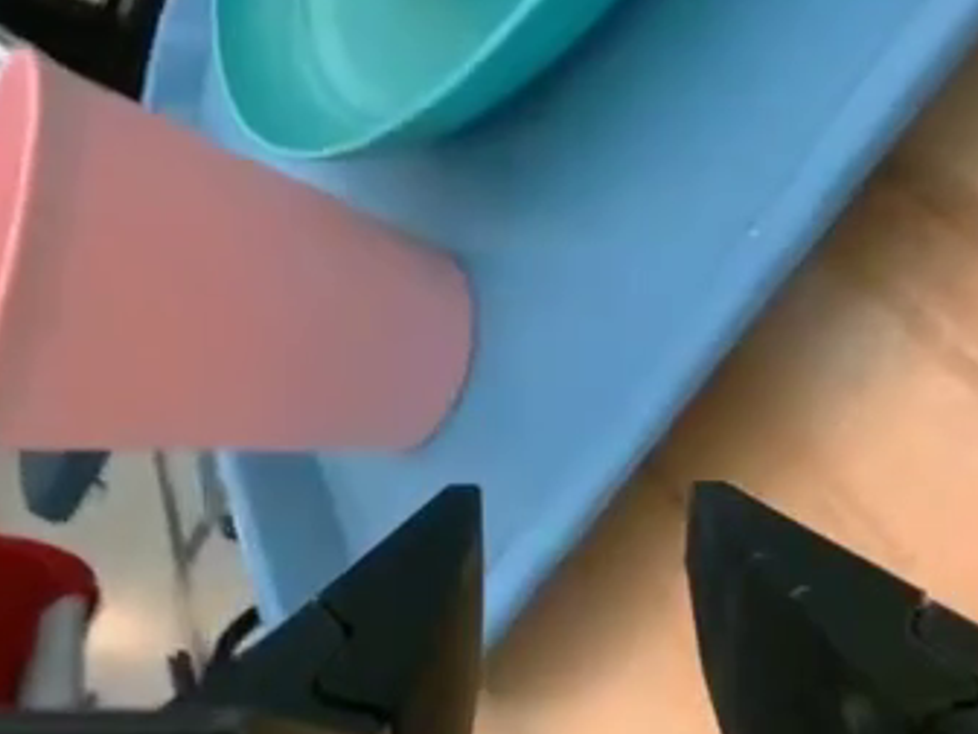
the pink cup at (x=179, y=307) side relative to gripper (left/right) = left
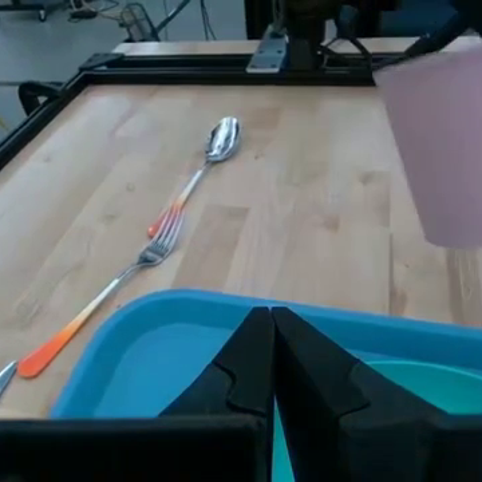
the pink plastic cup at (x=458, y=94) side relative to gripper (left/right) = right
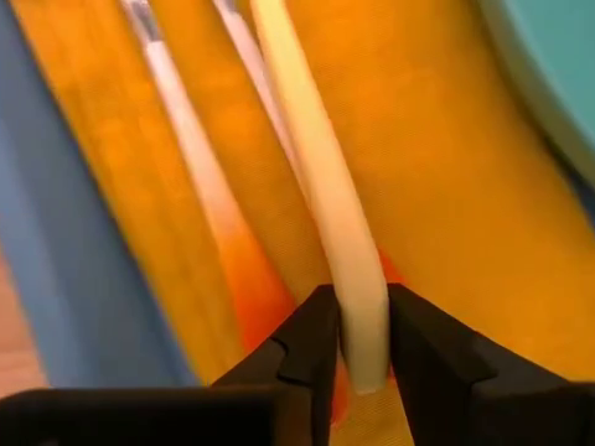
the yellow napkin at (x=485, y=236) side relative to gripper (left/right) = right
